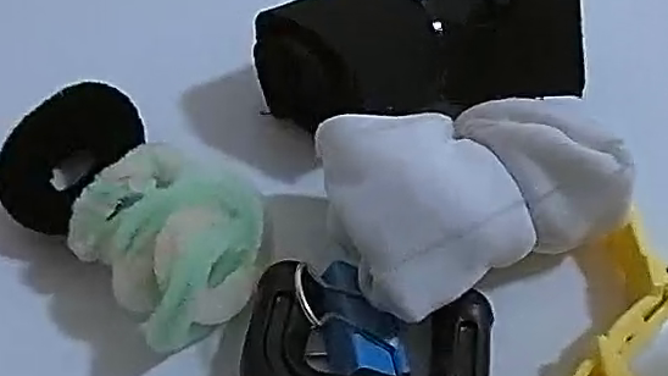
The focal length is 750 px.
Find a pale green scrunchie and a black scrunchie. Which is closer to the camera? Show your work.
Pale green scrunchie: at (174, 231), depth ~ 14.6 cm
Black scrunchie: at (87, 126), depth ~ 16.8 cm
Comparison: 14.6 < 16.8
Closer to the camera: pale green scrunchie
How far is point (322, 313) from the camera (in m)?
0.155
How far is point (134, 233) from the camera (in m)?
0.146
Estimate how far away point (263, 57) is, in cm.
17.7
